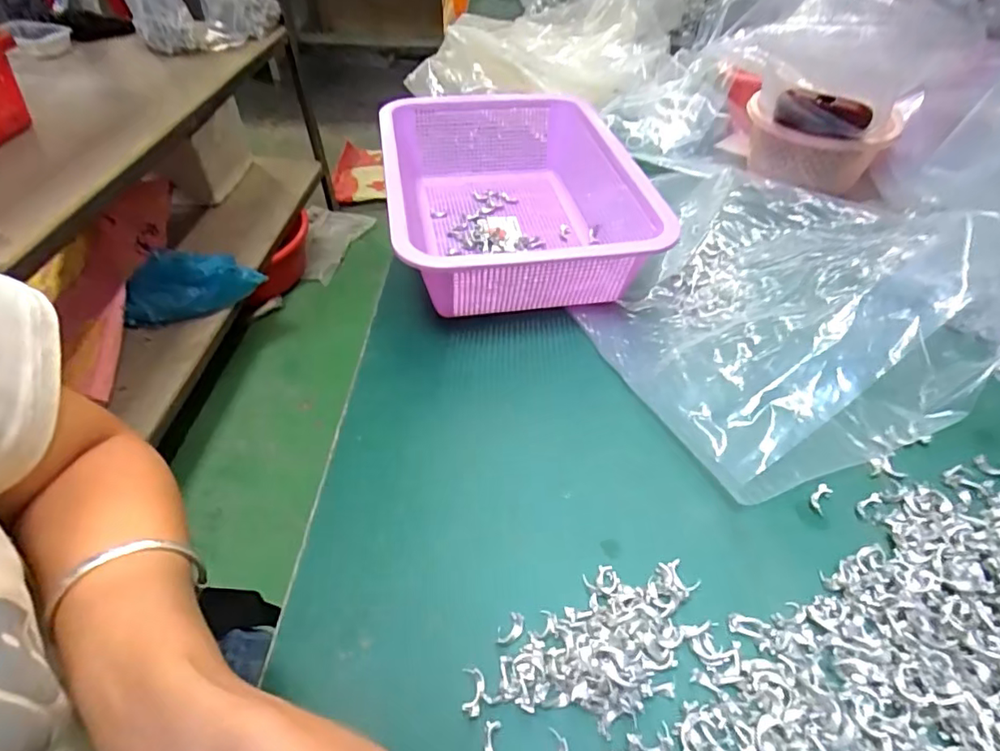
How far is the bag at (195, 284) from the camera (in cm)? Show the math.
Edge pixels: (127, 281), (265, 281)
Physical size ≈ 30.1 cm
Size in the image = 265 - 127 = 138 px
Focal length ≈ 540 px
Depth = focal length · physical size / size in the image = 540 · 30.1 / 138 = 117.8 cm
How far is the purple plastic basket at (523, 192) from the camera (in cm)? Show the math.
Edge pixels: (387, 213), (675, 215)
Physical size ≈ 27.3 cm
Size in the image = √((675 - 387)² + (215 - 213)²) = 288 px
Depth = focal length · physical size / size in the image = 540 · 27.3 / 288 = 51.2 cm
